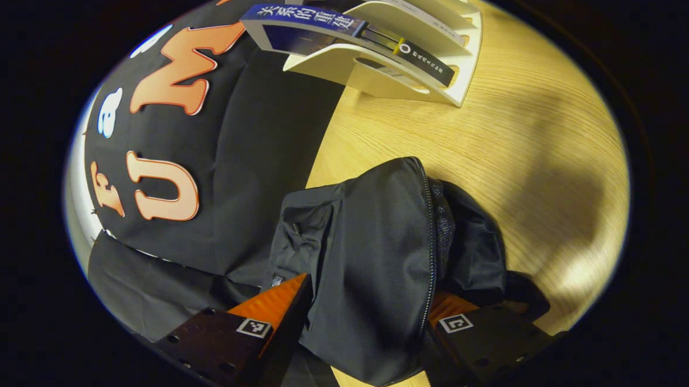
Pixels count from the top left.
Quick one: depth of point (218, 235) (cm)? 63.7 cm
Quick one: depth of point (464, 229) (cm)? 12.1 cm
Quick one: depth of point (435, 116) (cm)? 18.7 cm
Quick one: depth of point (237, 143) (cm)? 48.7 cm
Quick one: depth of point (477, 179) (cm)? 13.6 cm
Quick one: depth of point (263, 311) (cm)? 7.7 cm
